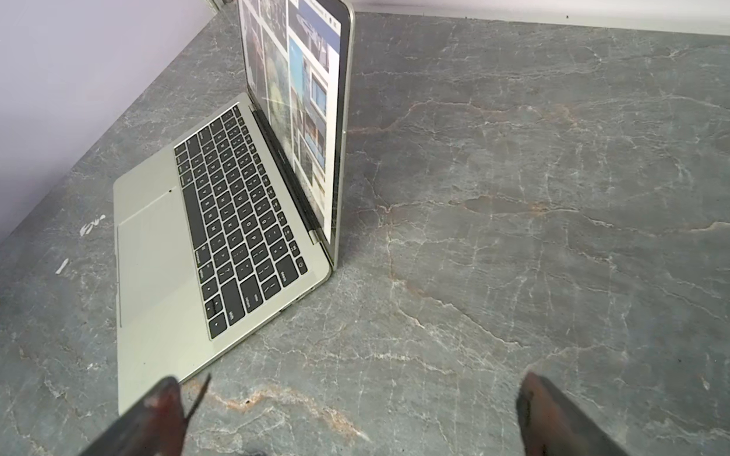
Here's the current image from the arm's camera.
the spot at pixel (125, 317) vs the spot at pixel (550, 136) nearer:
The spot at pixel (550, 136).
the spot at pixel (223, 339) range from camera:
35 centimeters.
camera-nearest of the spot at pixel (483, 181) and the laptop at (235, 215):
The spot at pixel (483, 181).
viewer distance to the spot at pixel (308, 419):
30 centimeters.
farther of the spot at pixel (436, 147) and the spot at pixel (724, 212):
The spot at pixel (436, 147).
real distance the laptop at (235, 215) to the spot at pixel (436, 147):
22 centimeters.
